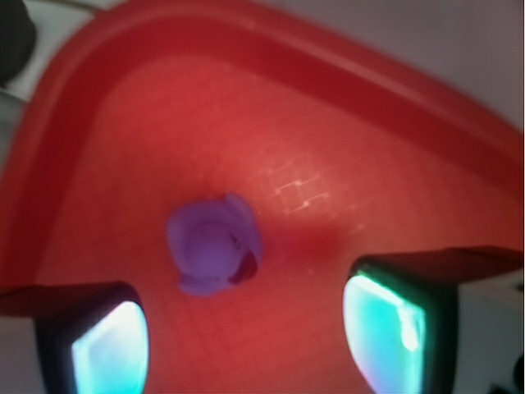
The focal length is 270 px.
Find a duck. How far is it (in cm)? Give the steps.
Location: (215, 244)
Endpoints: (203, 200), (227, 287)
Size in pixels = sqrt((227 - 203)^2 + (287 - 200)^2) = 90 px
Physical size: about 3.5 cm
Depth = focal length * physical size / size in pixels = 270 * 3.5 / 90 = 10.5 cm
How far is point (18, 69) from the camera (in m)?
0.102
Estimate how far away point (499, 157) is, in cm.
10.1
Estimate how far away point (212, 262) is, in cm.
10.1
